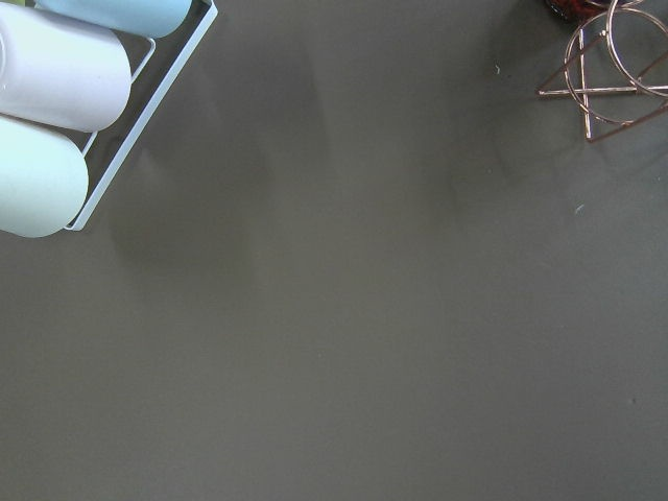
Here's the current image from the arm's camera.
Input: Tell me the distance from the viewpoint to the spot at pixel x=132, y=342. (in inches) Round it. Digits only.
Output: 16
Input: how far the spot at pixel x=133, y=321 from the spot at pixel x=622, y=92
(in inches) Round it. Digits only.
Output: 18
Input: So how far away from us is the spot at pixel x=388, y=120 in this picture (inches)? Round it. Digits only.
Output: 16
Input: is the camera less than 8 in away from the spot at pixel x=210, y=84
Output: nope
